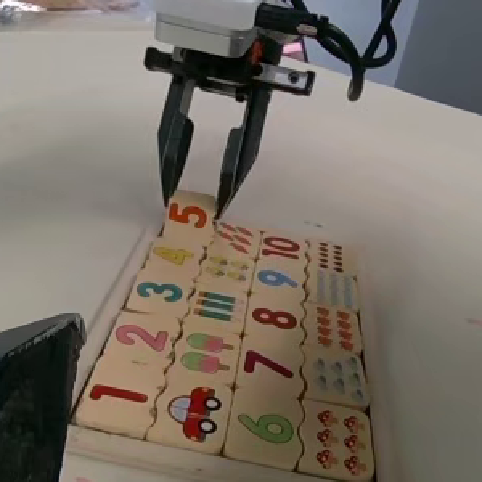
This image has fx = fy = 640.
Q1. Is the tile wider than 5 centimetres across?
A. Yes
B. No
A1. B

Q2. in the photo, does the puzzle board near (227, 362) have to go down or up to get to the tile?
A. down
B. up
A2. A

